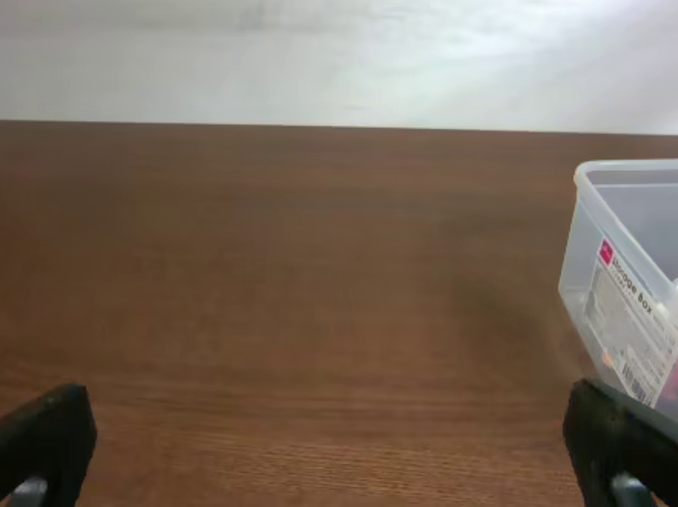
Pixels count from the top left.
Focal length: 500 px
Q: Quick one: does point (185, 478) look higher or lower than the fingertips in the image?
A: Lower.
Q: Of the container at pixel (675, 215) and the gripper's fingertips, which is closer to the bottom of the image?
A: The gripper's fingertips.
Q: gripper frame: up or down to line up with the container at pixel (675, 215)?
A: Down.
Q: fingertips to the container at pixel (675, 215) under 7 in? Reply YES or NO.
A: NO.
